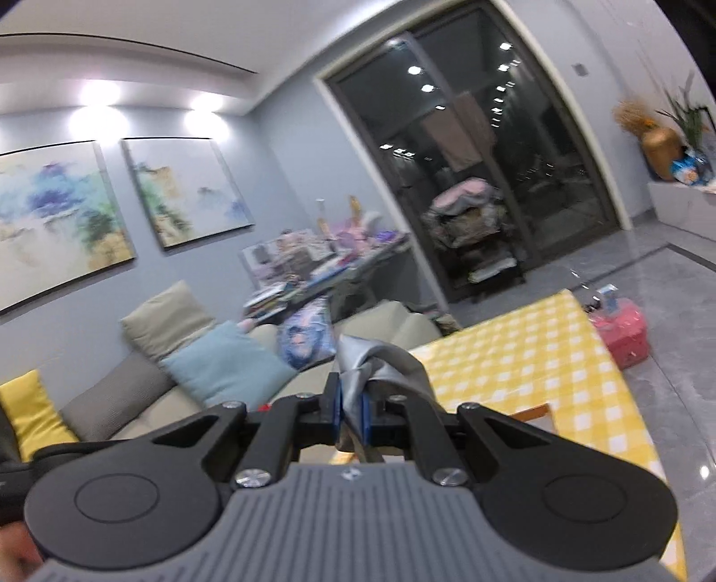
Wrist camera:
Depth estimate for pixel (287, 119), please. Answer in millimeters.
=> 2634
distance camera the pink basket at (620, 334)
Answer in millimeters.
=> 840
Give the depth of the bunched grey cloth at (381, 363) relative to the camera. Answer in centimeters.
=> 13.5
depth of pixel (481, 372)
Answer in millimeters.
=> 704
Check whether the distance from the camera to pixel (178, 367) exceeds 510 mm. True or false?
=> true
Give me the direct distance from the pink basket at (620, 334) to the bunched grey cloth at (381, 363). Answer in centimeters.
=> 112.2
